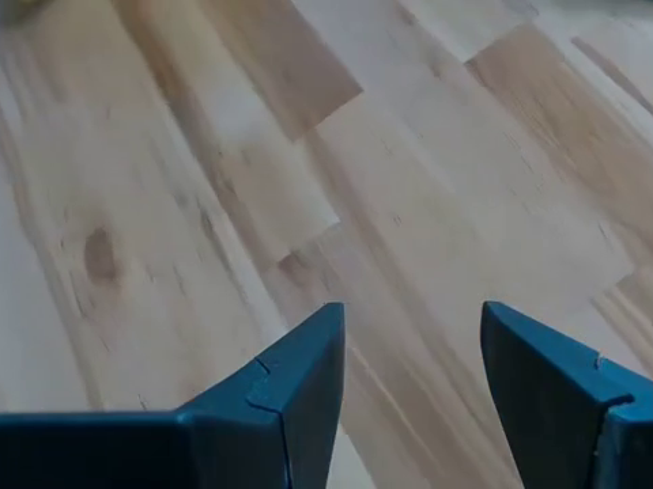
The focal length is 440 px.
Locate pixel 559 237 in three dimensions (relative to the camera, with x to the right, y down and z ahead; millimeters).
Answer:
(93, -3, 166)

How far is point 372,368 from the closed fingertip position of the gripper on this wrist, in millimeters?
73

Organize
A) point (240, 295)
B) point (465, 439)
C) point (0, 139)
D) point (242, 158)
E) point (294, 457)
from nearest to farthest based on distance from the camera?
point (294, 457) → point (465, 439) → point (240, 295) → point (242, 158) → point (0, 139)

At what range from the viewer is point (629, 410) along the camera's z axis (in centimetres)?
5.4

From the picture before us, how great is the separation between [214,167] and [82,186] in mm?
77

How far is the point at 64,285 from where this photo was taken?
23.2 cm

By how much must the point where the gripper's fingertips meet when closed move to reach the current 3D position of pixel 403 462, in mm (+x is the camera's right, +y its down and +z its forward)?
(5, 62, 53)

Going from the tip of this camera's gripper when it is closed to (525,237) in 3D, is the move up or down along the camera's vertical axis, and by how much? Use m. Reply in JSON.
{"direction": "up", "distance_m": 0.022}

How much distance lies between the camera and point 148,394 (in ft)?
0.656

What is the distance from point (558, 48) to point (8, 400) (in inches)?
11.87

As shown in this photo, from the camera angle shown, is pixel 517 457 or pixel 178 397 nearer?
pixel 517 457

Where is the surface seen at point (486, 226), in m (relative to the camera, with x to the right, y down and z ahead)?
(0.066, -0.008, 0.176)

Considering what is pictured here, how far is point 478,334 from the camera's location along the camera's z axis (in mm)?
165

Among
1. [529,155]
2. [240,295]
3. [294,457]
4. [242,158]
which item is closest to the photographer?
[294,457]

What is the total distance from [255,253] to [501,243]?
10.8 centimetres

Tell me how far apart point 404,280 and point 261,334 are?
65mm

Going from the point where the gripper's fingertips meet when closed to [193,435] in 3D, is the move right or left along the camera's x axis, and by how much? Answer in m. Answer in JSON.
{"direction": "left", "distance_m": 0.034}

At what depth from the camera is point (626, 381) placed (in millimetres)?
62

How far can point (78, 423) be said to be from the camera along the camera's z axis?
0.037 m

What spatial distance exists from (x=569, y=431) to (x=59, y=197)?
0.869ft

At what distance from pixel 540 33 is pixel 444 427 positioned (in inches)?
7.06

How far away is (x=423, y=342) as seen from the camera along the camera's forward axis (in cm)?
17.0

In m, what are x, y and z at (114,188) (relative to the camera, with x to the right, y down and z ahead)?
(-0.109, -0.029, 0.242)

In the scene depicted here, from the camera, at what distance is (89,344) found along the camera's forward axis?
0.217 meters

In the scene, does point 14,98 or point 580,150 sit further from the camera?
point 14,98

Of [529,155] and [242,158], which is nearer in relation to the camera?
[529,155]

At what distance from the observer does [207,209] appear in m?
0.220
